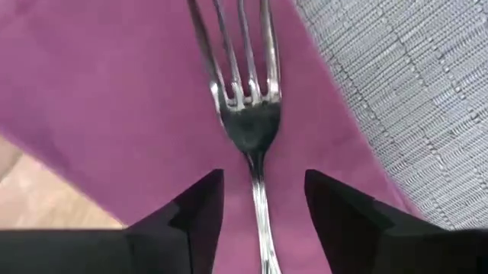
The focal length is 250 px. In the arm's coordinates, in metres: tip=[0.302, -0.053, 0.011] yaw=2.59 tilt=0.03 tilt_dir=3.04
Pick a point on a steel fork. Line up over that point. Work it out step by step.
Steel fork: pixel (252, 129)
Going straight down, the gripper lands at: (266, 172)
Error right in the image ≈ -0.008 m
Error up in the image ≈ 0.022 m
Image right, in the arm's axes = (cos(yaw), sin(yaw)) = (cos(2.59), sin(2.59)) = (-0.852, 0.524)
Image up, in the arm's axes = (-sin(yaw), cos(yaw)) = (-0.524, -0.852)
Move = error right × image right + error up × image up = -0.008 × (-0.852, 0.524) + 0.022 × (-0.524, -0.852) = (-0.005, -0.023) m
Target = tip + move = (0.302, -0.053) + (-0.005, -0.023) = (0.297, -0.076) m
Distance to move = √((-0.005)² + (-0.023)²) = 0.024 m
Lined up already (within 0.02 m)? 0.024 ≥ 0.02, so no
